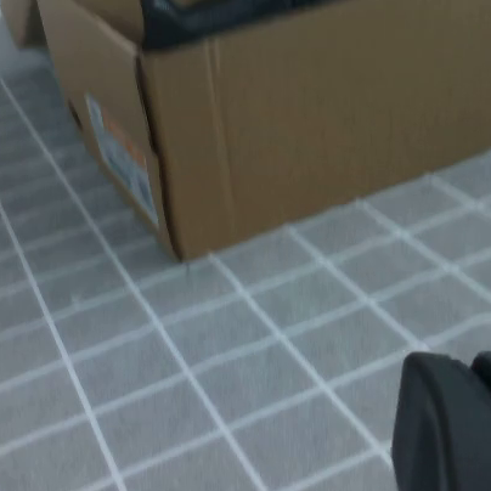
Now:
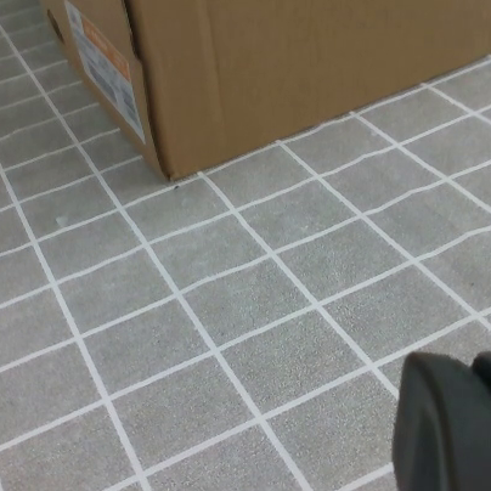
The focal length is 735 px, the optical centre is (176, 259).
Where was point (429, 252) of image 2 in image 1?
[434, 336]
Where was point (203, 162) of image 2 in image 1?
[214, 244]
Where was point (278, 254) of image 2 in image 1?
[288, 337]
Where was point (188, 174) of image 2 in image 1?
[200, 254]
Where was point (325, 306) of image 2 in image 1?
[333, 389]
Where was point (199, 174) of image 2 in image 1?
[210, 255]
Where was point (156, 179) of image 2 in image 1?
[168, 259]
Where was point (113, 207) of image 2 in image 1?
[127, 288]
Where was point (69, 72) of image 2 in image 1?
[86, 155]
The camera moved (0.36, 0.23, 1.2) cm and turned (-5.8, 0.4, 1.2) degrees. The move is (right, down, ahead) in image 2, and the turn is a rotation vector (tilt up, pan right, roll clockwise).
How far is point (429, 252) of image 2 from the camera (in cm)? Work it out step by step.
In image 1: (434, 336)
Lens distortion: small
Without the rotation = (434, 336) rotated by (5.8, -0.4, -1.2) degrees = (428, 256)
Shift in y = 256 − 252 = 4 px, too small to triangulate
Estimated depth ≈ 32.6 cm
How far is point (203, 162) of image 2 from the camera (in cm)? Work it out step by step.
In image 1: (214, 244)
Lens distortion: small
Without the rotation = (214, 244) rotated by (5.8, -0.4, -1.2) degrees = (208, 168)
Shift in y = 168 − 162 = 6 px, too small to triangulate
Estimated depth ≈ 40.1 cm
